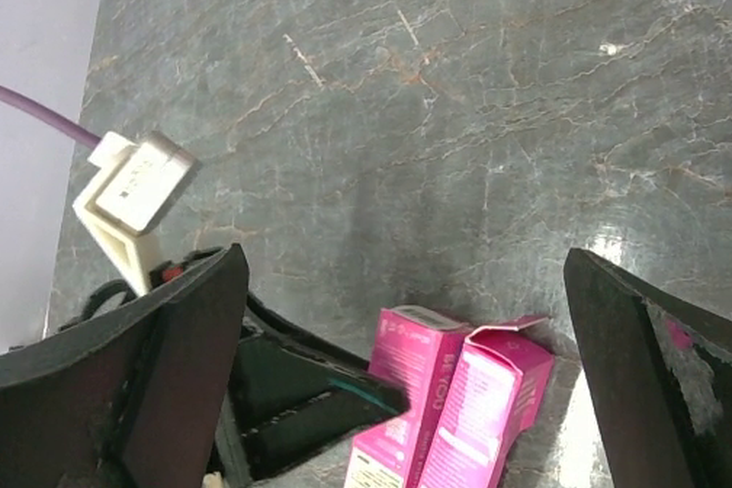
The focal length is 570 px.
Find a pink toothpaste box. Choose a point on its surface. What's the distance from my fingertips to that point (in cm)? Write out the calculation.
Where the fingertips would meet: pixel (405, 263), depth ≈ 14.9 cm
Pink toothpaste box: pixel (500, 378), depth ≈ 24.3 cm
Forward = object depth - fingertip depth = 24.3 - 14.9 = 9.4 cm
Right of the fingertips ≈ 3.9 cm
Down from the fingertips ≈ 6.2 cm
Distance = √(forward² + right² + down²) = √(9.4² + 3.9² + 6.2²) = 11.9 cm
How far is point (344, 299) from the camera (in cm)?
35.7
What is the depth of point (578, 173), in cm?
27.4
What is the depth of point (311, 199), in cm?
38.6
